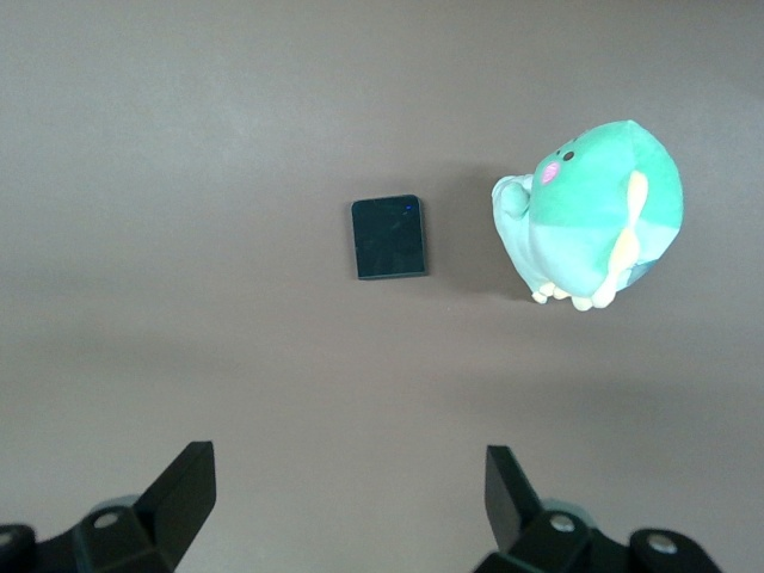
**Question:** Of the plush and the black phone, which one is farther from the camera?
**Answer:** The black phone.

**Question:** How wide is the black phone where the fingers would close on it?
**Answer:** 7.3 centimeters.

